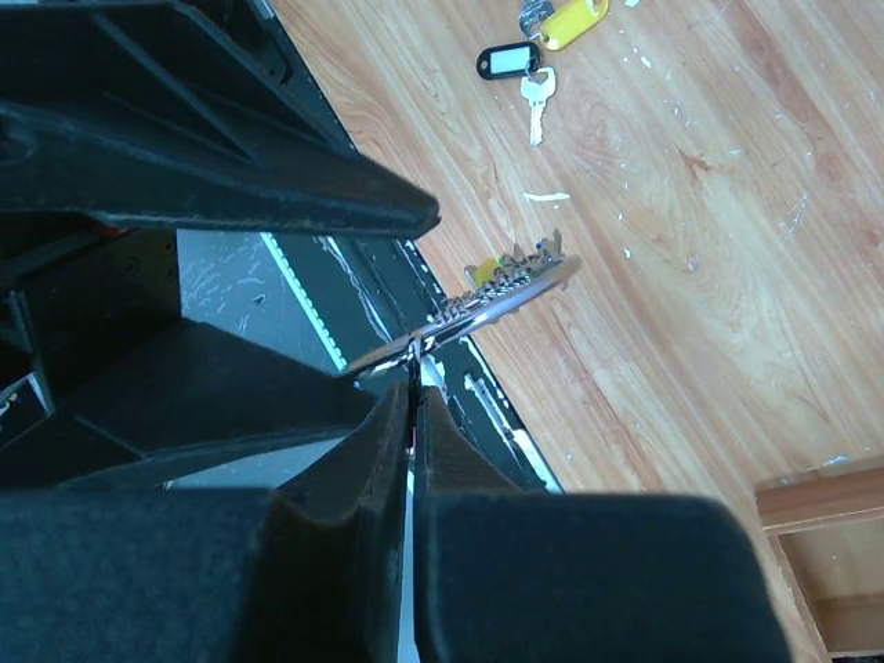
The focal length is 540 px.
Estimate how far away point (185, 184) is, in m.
0.10
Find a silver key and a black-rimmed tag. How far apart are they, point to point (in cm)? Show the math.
Silver key: at (536, 97), depth ~ 38.5 cm
Black-rimmed tag: at (507, 60), depth ~ 38.5 cm
Difference in the image plane ~ 3.4 cm
Depth difference = 38.5 - 38.5 = 0.0 cm
Distance = sqrt(difference in the image plane**2 + depth difference**2) = sqrt(3.4**2 + 0.0**2) = 3.4 cm
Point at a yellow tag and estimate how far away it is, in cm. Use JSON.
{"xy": [573, 21], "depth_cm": 36.2}
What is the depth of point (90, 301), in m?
0.14
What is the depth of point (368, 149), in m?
0.45
